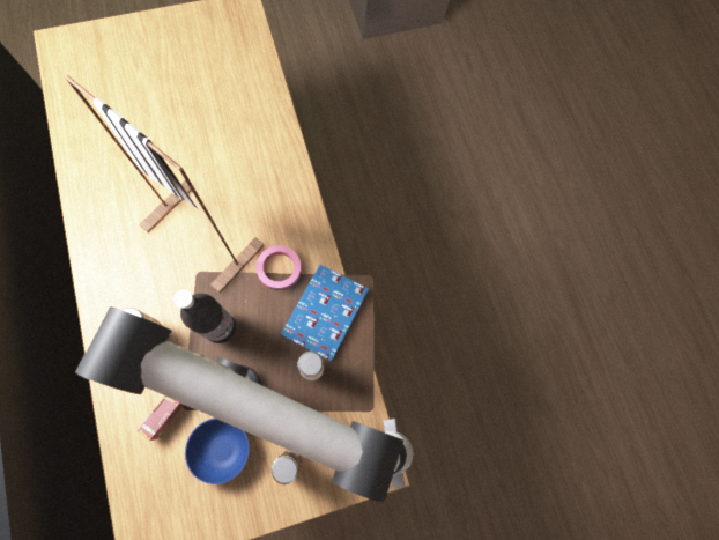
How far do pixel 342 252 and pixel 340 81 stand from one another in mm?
912

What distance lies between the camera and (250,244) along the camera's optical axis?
3.750 ft

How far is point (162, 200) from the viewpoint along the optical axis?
1.123 meters

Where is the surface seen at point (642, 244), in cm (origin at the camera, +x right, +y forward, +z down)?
(134.5, 224.8, -11.8)

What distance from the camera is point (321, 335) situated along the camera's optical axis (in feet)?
3.564

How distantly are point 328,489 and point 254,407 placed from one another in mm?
631

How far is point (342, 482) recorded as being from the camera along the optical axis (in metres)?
0.504

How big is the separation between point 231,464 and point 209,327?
324 mm

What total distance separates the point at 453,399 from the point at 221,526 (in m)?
1.215

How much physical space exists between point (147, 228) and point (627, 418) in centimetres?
202.3

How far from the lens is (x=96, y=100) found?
0.694m

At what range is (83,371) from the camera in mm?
433

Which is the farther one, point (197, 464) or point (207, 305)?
point (197, 464)

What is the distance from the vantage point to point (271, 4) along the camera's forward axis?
8.153 ft

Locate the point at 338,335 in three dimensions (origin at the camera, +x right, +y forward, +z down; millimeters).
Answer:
(-52, 1089, 156)

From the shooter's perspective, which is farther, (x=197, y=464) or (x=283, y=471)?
(x=197, y=464)

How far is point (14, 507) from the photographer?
32.76 inches

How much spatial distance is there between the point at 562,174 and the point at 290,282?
5.754ft

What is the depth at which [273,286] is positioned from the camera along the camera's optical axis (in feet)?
3.626

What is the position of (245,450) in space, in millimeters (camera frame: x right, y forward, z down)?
(-249, 994, 392)
